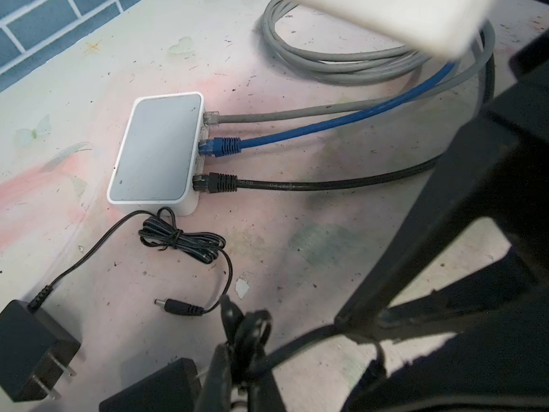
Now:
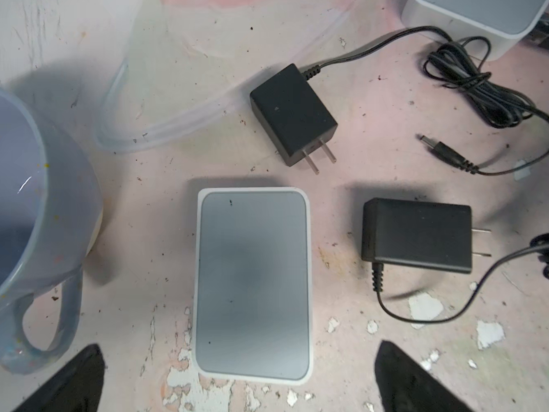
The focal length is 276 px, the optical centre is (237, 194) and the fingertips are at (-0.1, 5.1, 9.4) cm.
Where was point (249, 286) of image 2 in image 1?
out of view
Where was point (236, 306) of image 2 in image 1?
out of view
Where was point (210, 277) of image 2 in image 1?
out of view
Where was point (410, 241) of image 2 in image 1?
out of view
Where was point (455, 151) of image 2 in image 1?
[182, 302]
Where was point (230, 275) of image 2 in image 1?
out of view
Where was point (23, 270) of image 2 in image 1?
out of view
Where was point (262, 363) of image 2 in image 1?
out of view
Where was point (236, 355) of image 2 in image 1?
out of view
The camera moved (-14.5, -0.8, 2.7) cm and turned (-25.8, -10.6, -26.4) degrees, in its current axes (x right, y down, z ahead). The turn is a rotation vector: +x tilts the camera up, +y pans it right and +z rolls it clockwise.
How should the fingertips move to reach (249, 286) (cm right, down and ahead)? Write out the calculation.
Same point in image 1: out of view, so can't triangulate
Depth ≈ 16.4 cm
Right of the camera ≈ 0.7 cm
Down from the camera ≈ 5.1 cm
From the fingertips = (right, down, depth) - fingertips = (0.7, 5.1, 16.4) - (-0.1, 5.1, 9.4) = (0.8, 0.0, 7.0) cm
Between the fingers? no
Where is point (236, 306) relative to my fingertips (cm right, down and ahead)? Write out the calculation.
Same point in image 1: out of view, so can't triangulate
Depth ≈ 16.4 cm
Right of the camera ≈ 0.0 cm
Down from the camera ≈ 6.2 cm
From the fingertips = (right, down, depth) - fingertips = (0.0, 6.2, 16.4) - (-0.1, 5.1, 9.4) = (0.1, 1.1, 7.0) cm
Between the fingers? no
